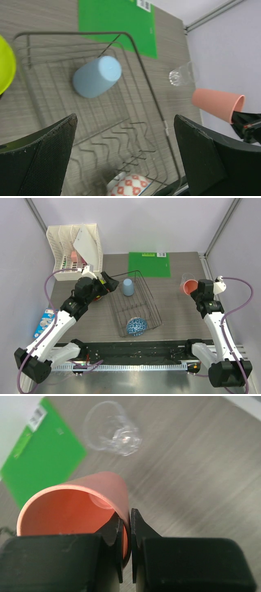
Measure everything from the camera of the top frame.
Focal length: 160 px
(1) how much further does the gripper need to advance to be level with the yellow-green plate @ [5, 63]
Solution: 14.2 cm
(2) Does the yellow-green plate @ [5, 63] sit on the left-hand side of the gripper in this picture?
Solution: yes
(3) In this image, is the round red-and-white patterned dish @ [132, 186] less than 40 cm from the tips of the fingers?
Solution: yes
